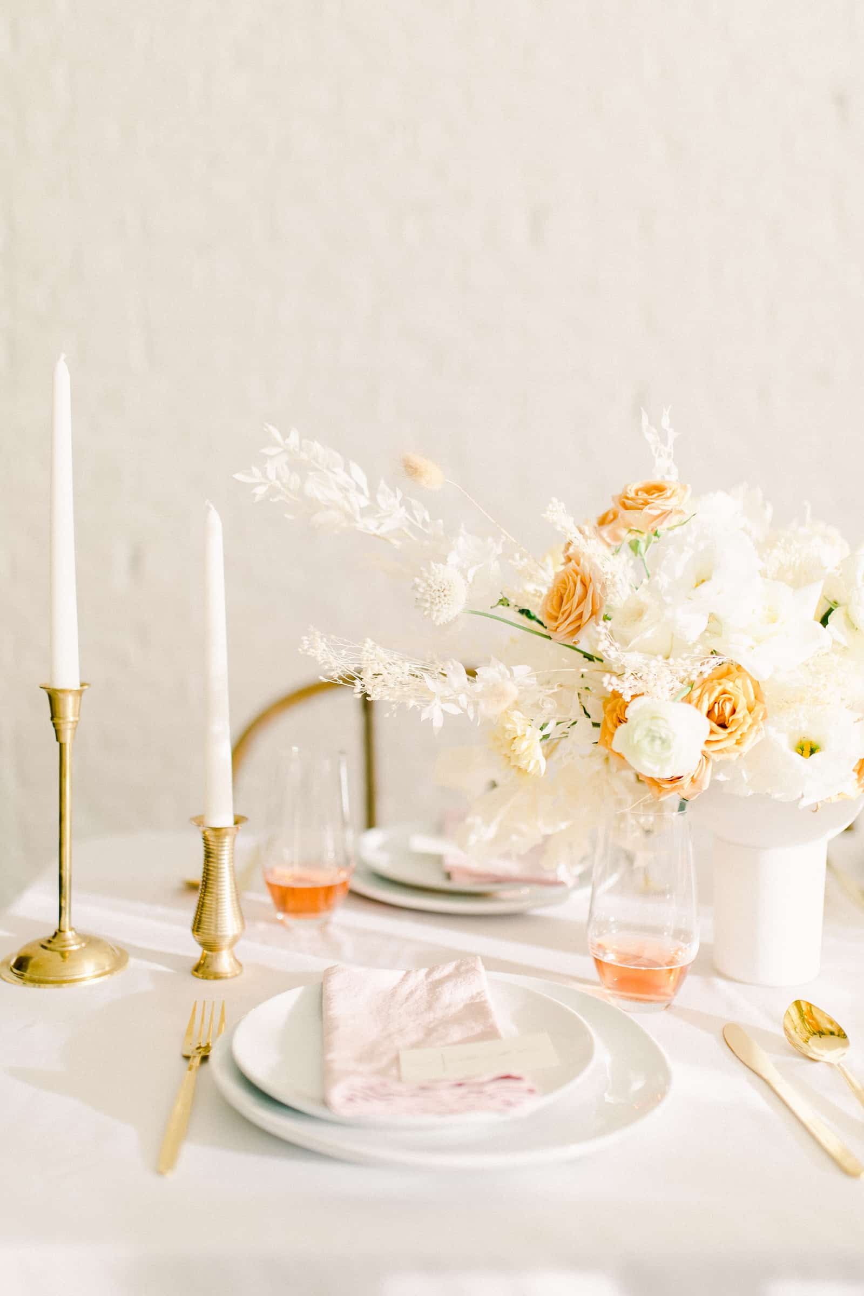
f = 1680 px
**Question:** Work out how long the glass of rosé wine at (643,906) is. Report lengths in centimeters.
**Answer:** 14.2 cm

**Question:** What gripper opening do I need for the glass of rosé wine at (643,906)? Report lengths in centimeters.
**Answer:** 7.3 cm

**Question:** Depth reading at the gold fork? Report lengths in centimeters.
**Answer:** 104.4 cm

**Question:** I'd like to know which is nearer the camera: the white dinner plate at (490,1146) or the glass of rosé wine at (643,906).
**Answer:** The white dinner plate

**Question:** So how long's the white taper candle at (63,539)? Report lengths in centimeters.
**Answer:** 24.6 cm

